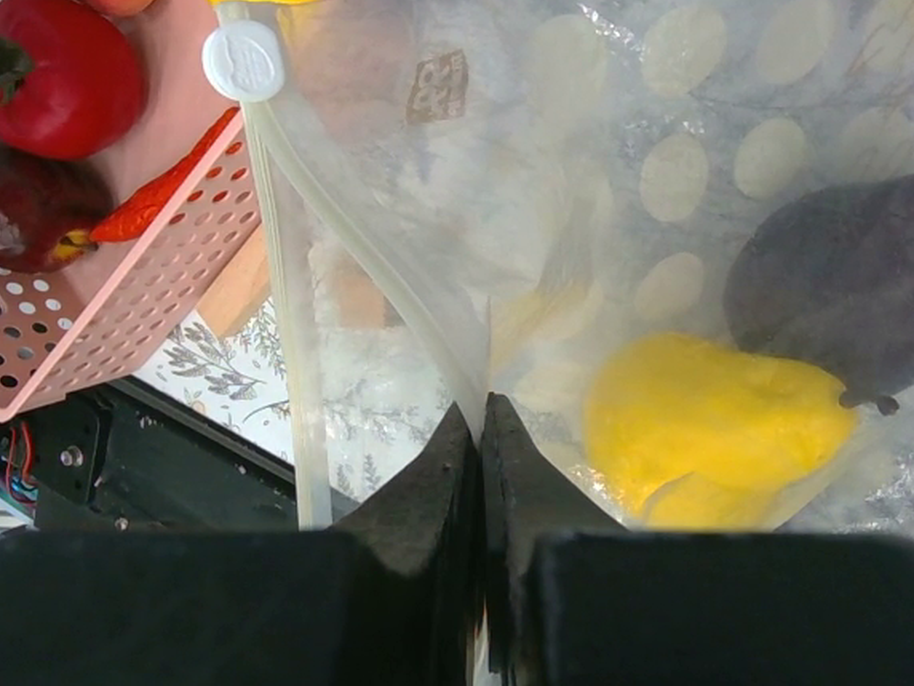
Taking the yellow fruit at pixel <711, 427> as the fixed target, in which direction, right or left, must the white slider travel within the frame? right
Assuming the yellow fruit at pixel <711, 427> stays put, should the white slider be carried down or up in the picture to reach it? down
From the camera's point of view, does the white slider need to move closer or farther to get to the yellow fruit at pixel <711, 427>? farther
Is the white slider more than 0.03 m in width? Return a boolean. false
